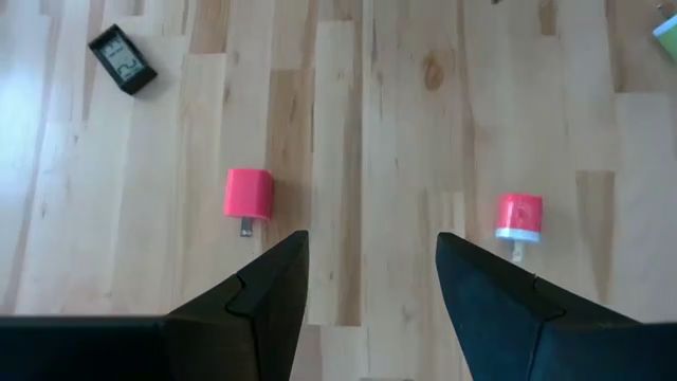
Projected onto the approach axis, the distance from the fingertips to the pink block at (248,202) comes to 156 mm.
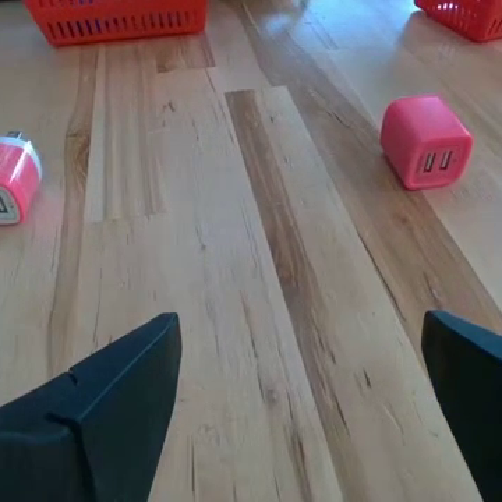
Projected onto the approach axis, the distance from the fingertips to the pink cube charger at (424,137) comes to 130 mm.
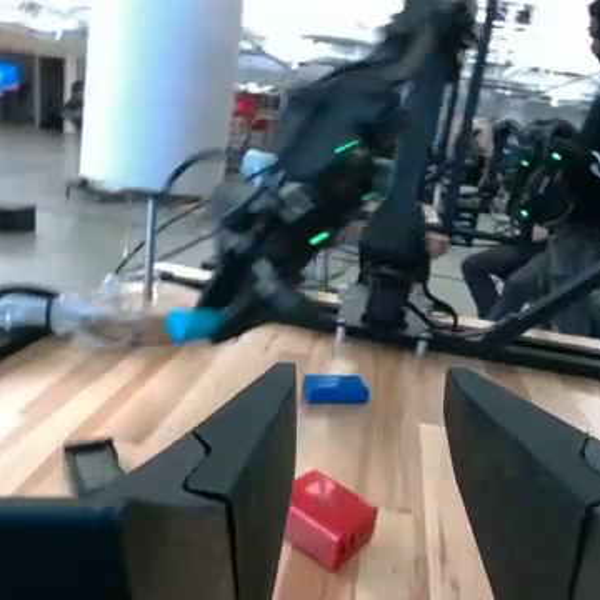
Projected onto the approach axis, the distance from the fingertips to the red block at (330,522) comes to 171 mm.
